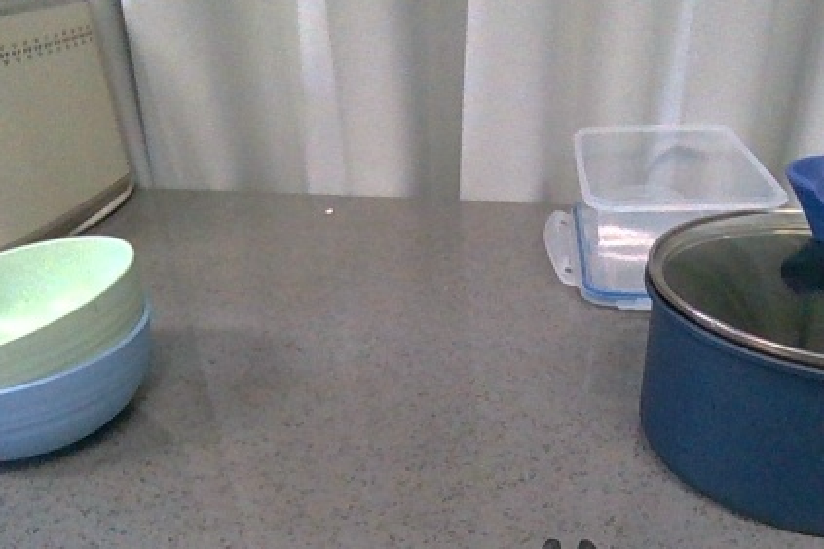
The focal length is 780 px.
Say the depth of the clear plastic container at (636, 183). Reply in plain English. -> Roughly 69.0 centimetres.
